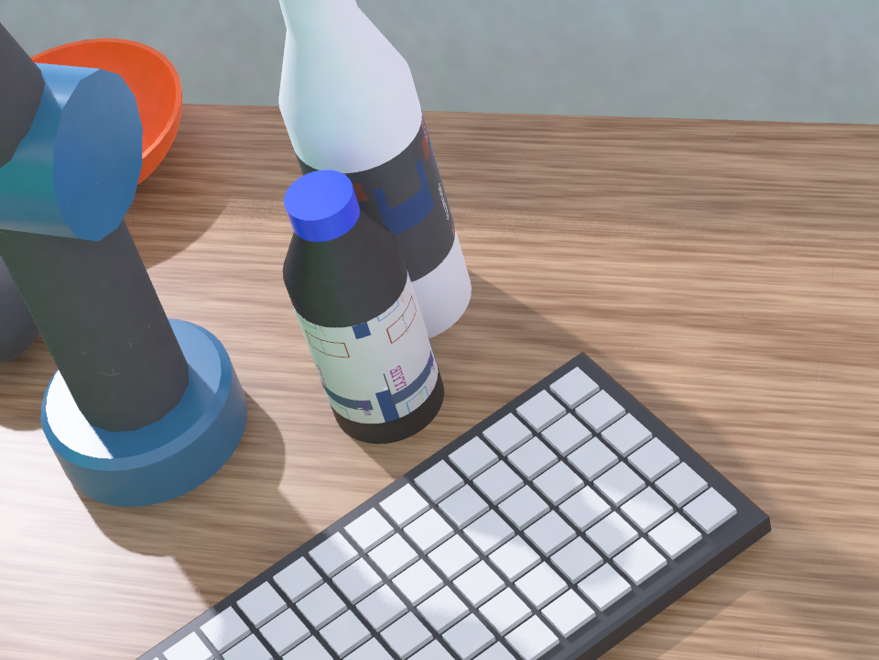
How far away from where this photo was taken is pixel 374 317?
95.6cm

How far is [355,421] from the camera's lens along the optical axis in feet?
3.305

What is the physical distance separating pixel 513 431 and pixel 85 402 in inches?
7.63

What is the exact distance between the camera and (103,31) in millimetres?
1380

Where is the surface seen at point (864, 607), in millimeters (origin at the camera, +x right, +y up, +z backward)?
(174, -113, -904)

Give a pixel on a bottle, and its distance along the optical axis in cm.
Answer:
(359,313), 95.1 cm

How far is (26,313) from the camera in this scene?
107.2 centimetres

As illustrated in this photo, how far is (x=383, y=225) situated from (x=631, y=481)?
15.5cm

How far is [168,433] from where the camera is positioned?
1000 mm

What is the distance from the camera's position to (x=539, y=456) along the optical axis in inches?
38.17

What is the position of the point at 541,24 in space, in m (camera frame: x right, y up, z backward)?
(0.059, 0.177, -1.280)

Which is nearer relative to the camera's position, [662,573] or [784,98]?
[662,573]

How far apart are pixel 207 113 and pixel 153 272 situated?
0.385ft

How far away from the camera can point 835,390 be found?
3.222 ft

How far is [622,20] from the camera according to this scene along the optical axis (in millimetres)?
1262

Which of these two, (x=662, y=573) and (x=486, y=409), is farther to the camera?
(x=486, y=409)

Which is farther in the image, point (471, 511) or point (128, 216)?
point (128, 216)

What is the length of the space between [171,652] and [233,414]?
0.128 metres
